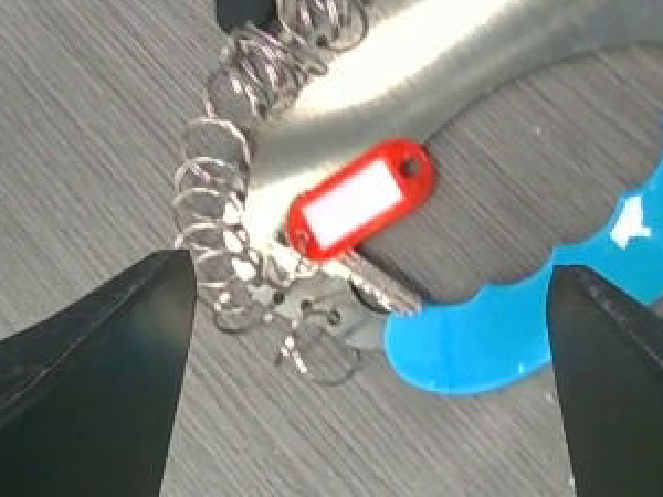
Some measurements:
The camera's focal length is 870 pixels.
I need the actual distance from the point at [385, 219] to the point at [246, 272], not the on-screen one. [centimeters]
5.2 centimeters.
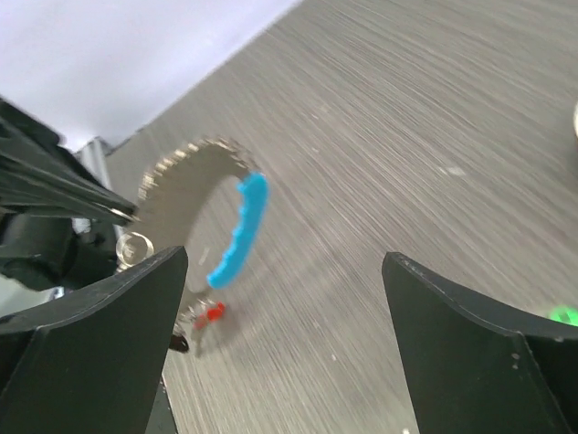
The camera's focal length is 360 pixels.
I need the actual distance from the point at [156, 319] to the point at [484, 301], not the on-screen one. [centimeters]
10.0 centimeters.
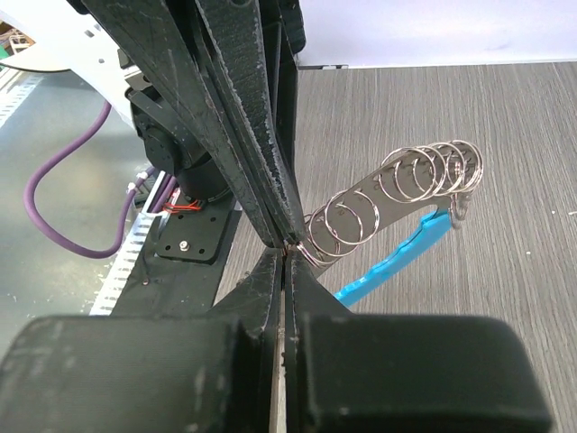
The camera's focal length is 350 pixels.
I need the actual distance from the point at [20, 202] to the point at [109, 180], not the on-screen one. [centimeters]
12.6 centimeters.
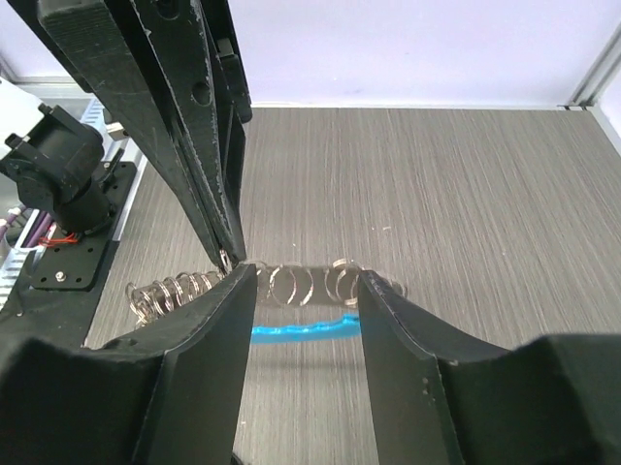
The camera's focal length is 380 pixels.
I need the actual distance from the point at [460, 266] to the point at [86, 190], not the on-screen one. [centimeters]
44.0 centimeters.
